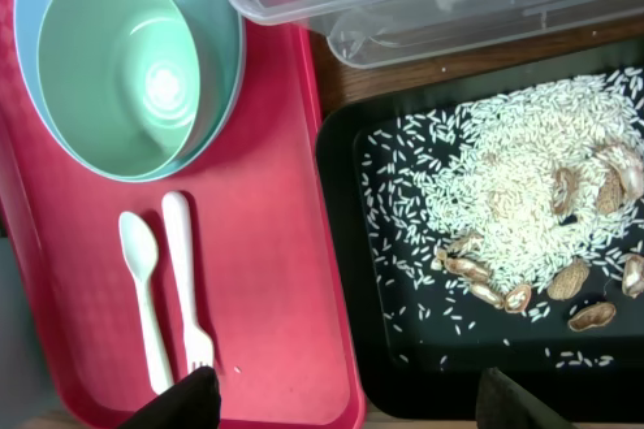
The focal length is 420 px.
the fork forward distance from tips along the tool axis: 21.2 centimeters
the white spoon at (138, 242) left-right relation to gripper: left
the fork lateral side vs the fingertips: left
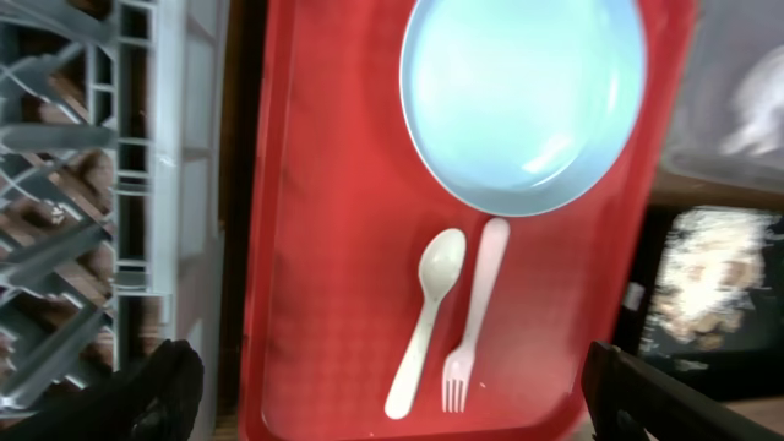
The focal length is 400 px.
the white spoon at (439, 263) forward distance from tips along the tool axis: 17.6 centimeters
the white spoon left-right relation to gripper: right
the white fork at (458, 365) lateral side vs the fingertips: right
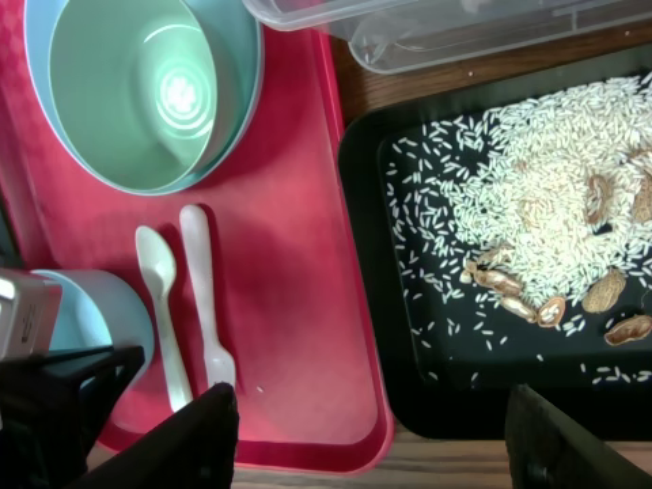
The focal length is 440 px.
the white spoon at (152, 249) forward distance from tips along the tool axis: 21.7 centimeters
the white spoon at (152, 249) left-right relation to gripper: left
